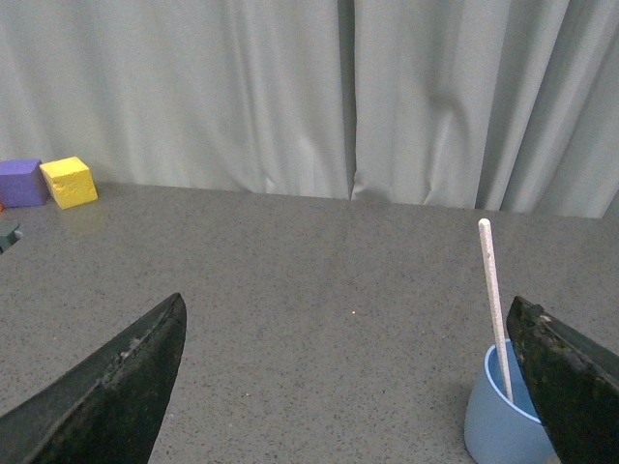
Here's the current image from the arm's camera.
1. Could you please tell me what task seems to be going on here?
The gripper seems to be handling a stick and a cup, perhaps putting the stick in or taking it out.
2. If I'm looking through this camera, how far away is the grey curtain at column 291, row 97 (inches)?
Approximately 24 inches.
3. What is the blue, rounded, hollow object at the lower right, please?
A blue cup
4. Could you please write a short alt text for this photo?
A gripper's dark fingers reach over a grey tabletop with a few colourful objects in front of a pale curtain.
5. By what amount is the yellow block at column 71, row 183 deeper than the stick at column 493, row 301 (inches)?
Approximately 14 inches.
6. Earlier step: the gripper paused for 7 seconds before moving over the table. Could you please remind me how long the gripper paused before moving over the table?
The gripper paused for 7 seconds.
